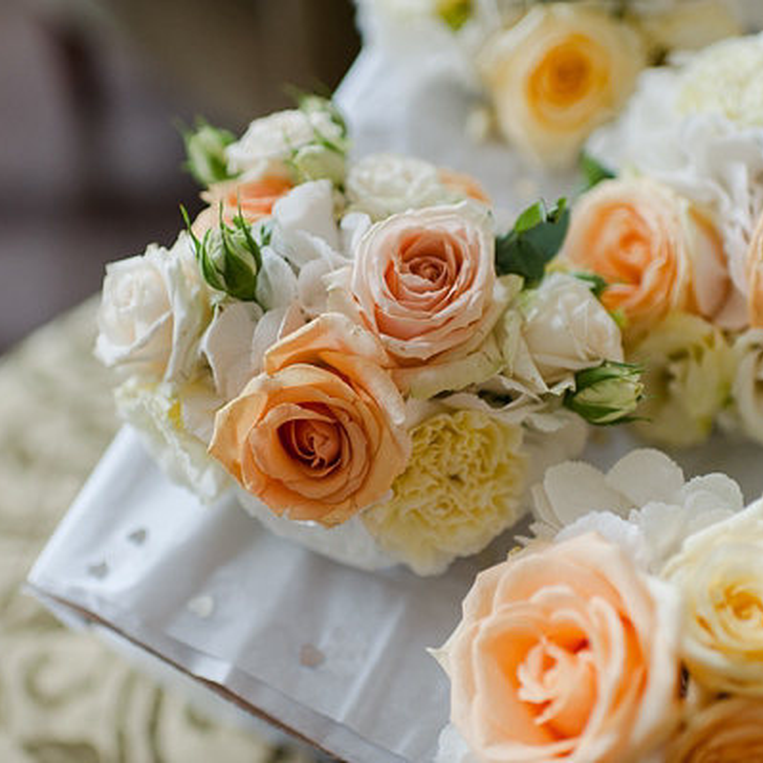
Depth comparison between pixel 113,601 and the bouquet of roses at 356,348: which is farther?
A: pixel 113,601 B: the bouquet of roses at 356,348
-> A
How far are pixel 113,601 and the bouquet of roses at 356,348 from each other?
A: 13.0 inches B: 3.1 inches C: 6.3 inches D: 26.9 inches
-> C
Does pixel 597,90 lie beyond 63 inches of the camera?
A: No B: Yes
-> A
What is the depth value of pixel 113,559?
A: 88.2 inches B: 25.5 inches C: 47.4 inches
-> B
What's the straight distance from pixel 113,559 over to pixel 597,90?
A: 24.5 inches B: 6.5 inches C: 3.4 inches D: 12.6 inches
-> D
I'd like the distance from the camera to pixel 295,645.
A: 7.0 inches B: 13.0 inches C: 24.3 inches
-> C
